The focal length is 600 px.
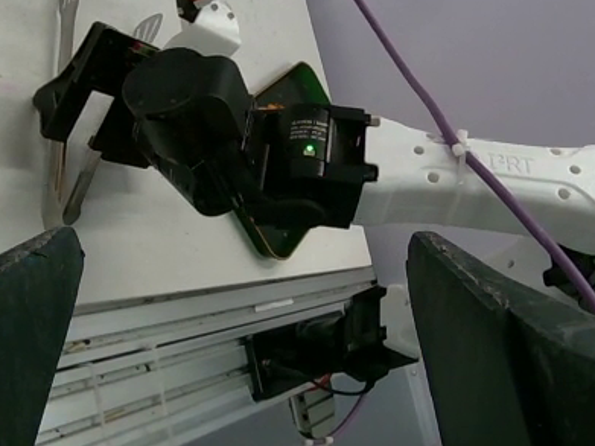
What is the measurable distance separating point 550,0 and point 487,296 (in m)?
0.859

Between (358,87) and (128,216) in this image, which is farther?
(358,87)

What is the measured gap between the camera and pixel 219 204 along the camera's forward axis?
16.86 inches

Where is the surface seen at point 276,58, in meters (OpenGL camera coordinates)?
(-0.032, 0.242, -0.866)

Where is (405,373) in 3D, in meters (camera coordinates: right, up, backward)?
(0.161, -0.225, -0.929)

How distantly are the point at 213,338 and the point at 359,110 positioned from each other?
316 mm

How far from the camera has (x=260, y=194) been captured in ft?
1.317

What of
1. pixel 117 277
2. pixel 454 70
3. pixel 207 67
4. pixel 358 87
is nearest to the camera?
pixel 207 67

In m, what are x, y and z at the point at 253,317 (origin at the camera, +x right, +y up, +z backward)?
(-0.051, -0.106, -0.688)

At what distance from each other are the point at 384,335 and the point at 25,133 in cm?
39.1

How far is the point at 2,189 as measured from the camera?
467mm

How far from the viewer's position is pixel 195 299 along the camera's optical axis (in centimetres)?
62.0

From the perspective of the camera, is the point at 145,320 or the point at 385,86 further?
the point at 385,86

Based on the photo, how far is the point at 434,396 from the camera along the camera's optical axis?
0.130 metres

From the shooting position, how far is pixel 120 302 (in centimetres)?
54.1

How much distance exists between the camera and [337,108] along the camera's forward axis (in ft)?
1.375

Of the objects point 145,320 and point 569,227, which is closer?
point 569,227

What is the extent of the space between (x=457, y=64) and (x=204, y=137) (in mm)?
635

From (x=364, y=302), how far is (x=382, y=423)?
10.56 inches

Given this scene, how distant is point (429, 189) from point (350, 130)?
6.7 centimetres

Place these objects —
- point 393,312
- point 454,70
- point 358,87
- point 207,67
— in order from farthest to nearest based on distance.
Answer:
point 358,87 → point 454,70 → point 393,312 → point 207,67

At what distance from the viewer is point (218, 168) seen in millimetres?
396

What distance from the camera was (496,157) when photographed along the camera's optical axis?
418mm
